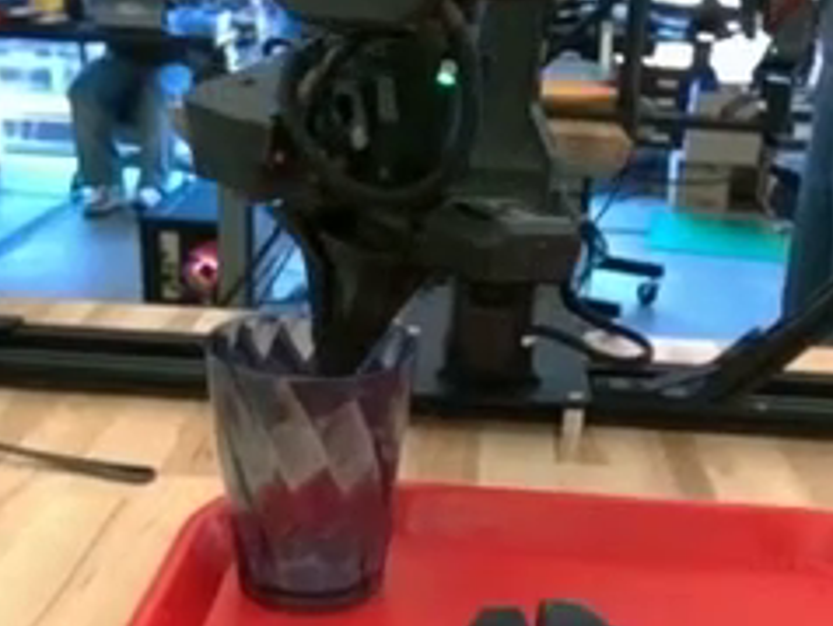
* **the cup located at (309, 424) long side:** 115 mm
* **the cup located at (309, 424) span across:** 72 mm
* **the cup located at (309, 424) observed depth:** 459 mm
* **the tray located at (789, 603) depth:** 524 mm
